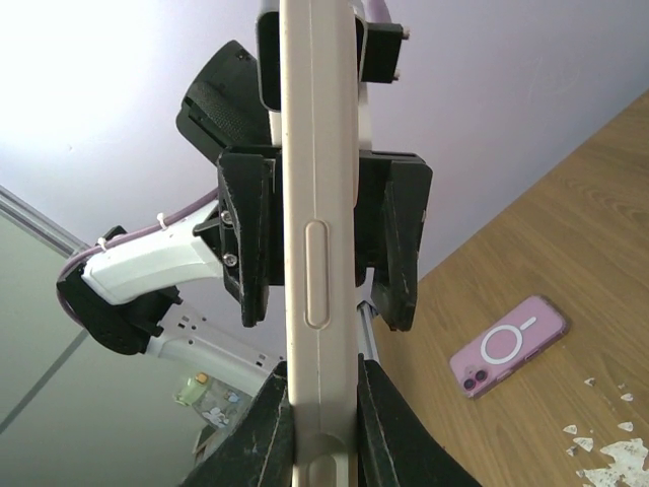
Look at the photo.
Operator: Give me the depth of the purple case seen at (507, 345).
Robot: About 0.487 metres.
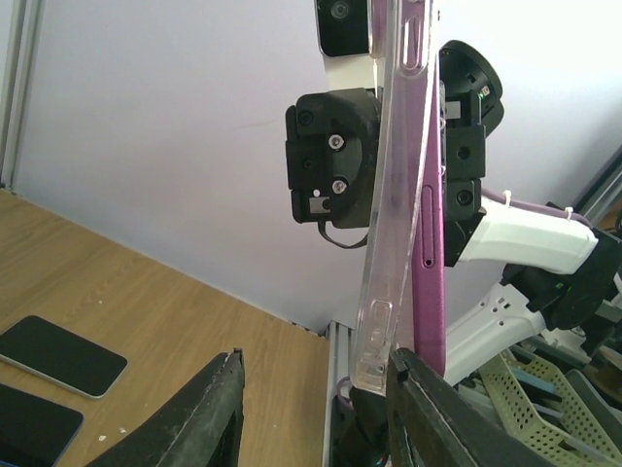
Operator: Give me the depth of the purple phone seen at (430, 215).
Robot: About 0.088 metres.
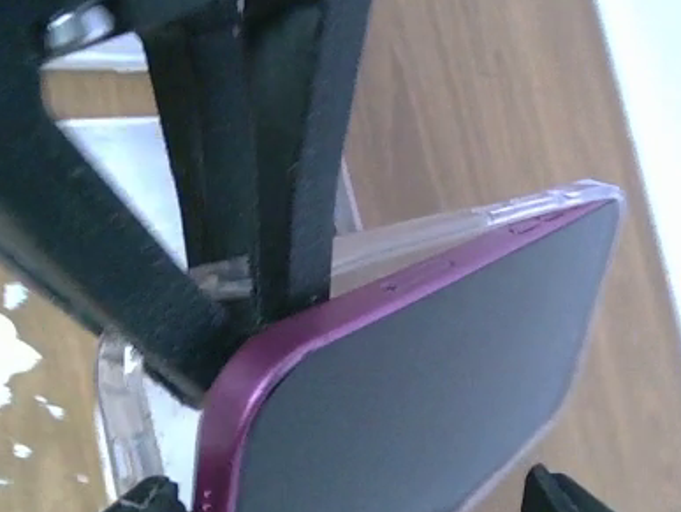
Operator: Give me the depth of pixel (146, 125).
Robot: About 0.305 metres.
